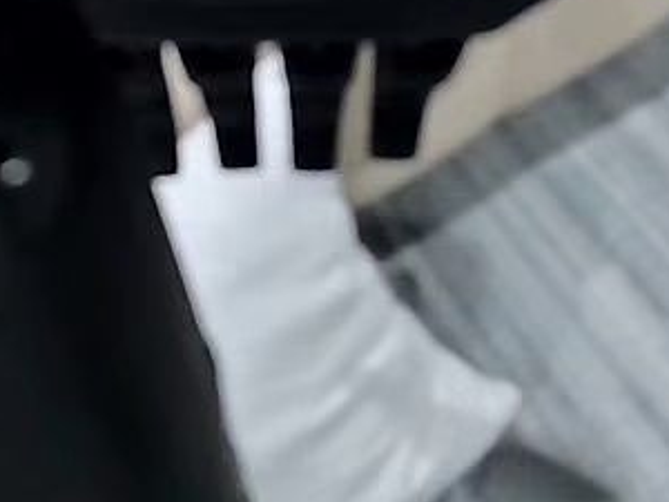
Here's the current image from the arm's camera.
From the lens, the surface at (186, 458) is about 10.0 centimeters away.
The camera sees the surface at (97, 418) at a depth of 8.5 centimeters.
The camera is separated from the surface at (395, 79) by 12.9 centimeters.
